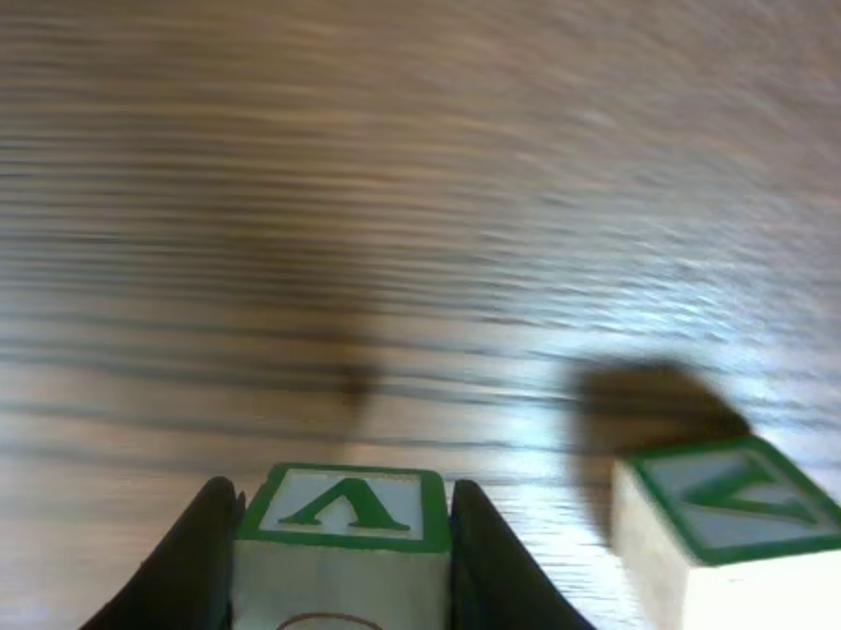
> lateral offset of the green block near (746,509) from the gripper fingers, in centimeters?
7.2 cm to the right
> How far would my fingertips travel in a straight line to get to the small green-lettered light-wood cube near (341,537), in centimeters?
Around 1.8 cm
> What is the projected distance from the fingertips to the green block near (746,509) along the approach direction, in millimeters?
Around 9 mm
